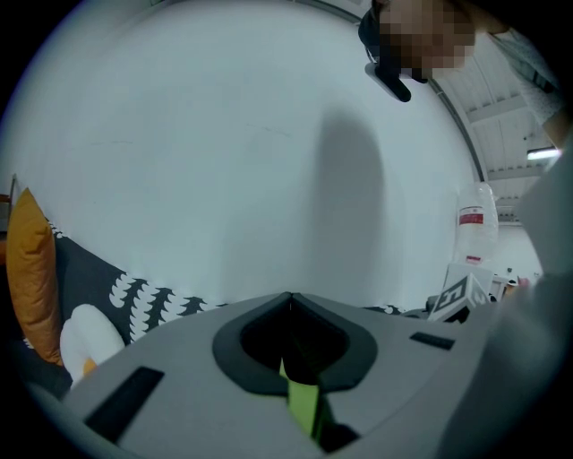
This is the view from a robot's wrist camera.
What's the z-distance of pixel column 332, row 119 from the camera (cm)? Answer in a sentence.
It's 28.9 centimeters away.

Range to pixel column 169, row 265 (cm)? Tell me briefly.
21.6 centimeters or so.

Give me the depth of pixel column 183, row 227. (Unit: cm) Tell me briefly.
Estimated at 22.4 centimeters.

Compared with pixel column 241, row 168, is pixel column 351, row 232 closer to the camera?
no

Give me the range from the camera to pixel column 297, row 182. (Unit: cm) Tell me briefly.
About 27.3 centimeters from the camera.

